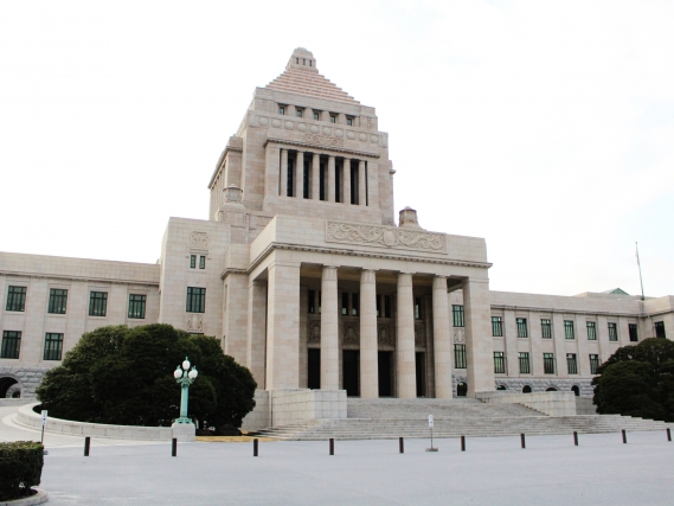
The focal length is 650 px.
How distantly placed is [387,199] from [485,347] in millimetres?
19025

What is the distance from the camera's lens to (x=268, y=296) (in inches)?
1671

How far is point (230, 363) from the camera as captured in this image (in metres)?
34.4

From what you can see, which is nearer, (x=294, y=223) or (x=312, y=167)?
(x=294, y=223)

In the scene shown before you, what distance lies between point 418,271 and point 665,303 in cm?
3101

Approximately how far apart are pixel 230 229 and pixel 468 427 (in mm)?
24489

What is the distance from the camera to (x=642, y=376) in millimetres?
43633

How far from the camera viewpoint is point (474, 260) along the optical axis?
45037mm

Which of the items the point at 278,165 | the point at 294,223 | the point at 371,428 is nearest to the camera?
the point at 371,428

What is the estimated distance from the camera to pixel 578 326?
201ft

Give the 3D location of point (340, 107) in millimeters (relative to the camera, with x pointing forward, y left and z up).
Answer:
(60655, -328, 13541)

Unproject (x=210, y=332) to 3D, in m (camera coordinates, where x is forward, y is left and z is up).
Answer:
(46.62, 9.05, -5.66)

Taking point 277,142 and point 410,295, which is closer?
point 410,295

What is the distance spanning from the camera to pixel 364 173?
5649cm

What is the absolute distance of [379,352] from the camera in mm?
48461

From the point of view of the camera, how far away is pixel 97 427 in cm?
2778

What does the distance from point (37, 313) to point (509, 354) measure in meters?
38.8

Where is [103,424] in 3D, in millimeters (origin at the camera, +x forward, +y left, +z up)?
(28731, 10261, -7550)

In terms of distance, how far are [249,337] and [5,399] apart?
15.9 metres

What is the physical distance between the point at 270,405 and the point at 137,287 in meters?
17.4

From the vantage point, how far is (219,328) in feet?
154

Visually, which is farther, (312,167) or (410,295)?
(312,167)

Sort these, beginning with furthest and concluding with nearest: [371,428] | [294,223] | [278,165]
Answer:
[278,165]
[294,223]
[371,428]
